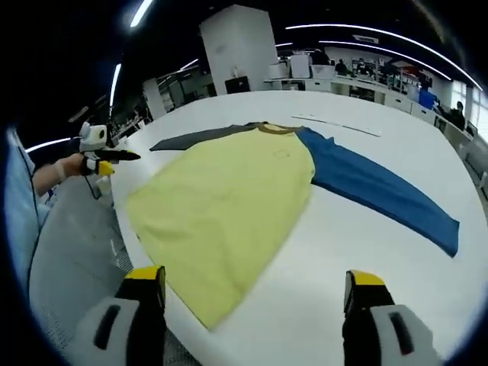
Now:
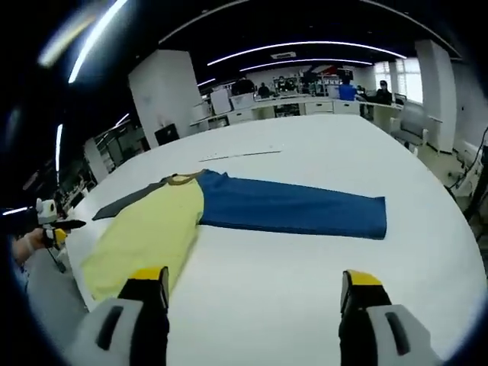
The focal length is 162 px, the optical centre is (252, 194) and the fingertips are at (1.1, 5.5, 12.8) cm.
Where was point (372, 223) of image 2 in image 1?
[450, 240]
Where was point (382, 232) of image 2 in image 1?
[454, 251]
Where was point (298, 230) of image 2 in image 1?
[405, 222]
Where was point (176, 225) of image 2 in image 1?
[278, 175]
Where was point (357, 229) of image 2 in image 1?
[439, 241]
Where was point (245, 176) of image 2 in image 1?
[352, 149]
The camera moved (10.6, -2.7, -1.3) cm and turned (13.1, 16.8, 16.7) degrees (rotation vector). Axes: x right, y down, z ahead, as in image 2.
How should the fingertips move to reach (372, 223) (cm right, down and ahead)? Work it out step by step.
In image 1: (450, 240)
Lens distortion: too large to triangulate
Estimated depth: about 16.7 cm
Right of the camera: about 15.9 cm
Down from the camera: about 3.8 cm
From the fingertips = (right, down, depth) - fingertips = (15.9, 3.8, 16.7) - (1.1, 5.5, 12.8) = (14.8, -1.7, 3.9) cm
Between the fingers? no
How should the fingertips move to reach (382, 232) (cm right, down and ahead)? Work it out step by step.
In image 1: (454, 251)
Lens distortion: too large to triangulate
Estimated depth: about 15.1 cm
Right of the camera: about 16.5 cm
Down from the camera: about 4.9 cm
From the fingertips = (right, down, depth) - fingertips = (16.5, 4.9, 15.1) - (1.1, 5.5, 12.8) = (15.4, -0.6, 2.3) cm
Between the fingers? no
